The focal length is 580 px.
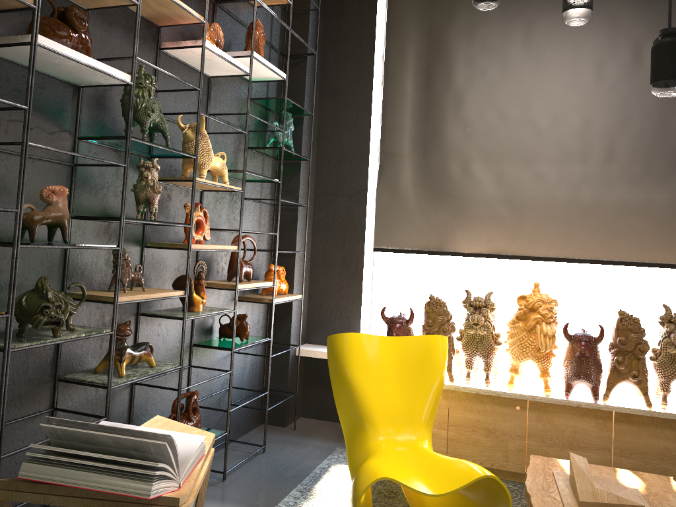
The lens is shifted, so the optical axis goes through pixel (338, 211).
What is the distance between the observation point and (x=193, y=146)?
9.78ft

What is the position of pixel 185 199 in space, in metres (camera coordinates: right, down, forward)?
(-0.85, -0.06, 3.25)

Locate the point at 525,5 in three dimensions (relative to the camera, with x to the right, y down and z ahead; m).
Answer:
(1.34, -1.47, 4.18)

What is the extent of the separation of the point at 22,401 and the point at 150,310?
0.81 meters

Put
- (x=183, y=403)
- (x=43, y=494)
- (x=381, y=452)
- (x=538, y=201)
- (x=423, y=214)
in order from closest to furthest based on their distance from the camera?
(x=43, y=494), (x=381, y=452), (x=183, y=403), (x=538, y=201), (x=423, y=214)

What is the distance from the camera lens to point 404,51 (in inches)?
175

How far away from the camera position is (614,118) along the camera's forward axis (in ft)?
12.9

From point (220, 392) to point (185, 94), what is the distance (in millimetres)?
1841

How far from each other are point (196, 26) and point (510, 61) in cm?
222

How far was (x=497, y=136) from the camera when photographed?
417cm

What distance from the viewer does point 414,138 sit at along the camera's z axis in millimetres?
4389

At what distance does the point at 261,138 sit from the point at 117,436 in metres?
2.67

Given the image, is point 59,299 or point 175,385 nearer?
point 59,299

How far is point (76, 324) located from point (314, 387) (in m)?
2.35

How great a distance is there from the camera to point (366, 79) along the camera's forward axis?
14.9 feet

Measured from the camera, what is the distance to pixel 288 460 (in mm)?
3587

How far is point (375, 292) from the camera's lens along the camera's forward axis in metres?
4.66

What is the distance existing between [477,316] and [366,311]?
1.24m

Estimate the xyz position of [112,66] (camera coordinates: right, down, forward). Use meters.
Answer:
(-1.03, -0.66, 2.66)

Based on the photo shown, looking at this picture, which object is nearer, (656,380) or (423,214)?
(656,380)

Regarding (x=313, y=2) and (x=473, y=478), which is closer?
(x=473, y=478)

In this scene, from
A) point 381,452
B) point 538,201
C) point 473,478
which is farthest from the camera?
point 538,201

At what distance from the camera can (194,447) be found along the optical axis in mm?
1986
